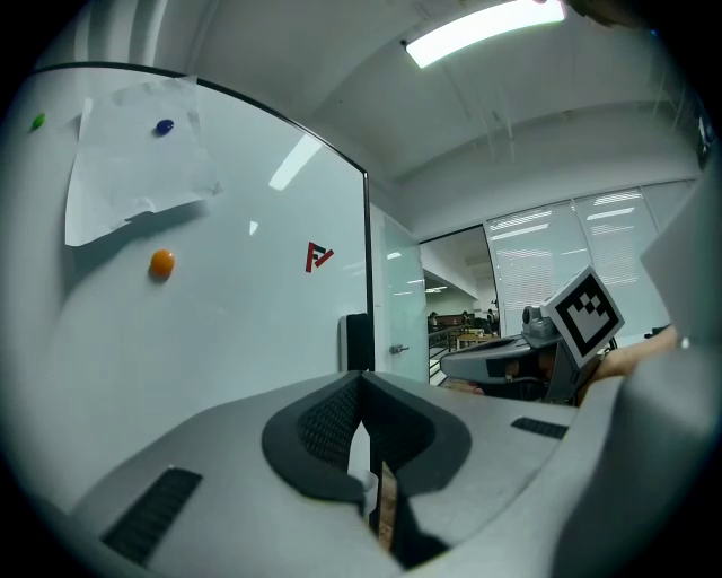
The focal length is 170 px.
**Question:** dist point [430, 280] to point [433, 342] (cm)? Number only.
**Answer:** 114

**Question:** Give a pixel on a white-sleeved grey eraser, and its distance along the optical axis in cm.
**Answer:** Not in this picture

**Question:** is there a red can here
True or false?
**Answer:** False

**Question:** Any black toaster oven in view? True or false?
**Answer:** False

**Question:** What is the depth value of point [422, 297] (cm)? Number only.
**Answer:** 229

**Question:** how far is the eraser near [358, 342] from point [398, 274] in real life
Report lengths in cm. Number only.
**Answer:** 167

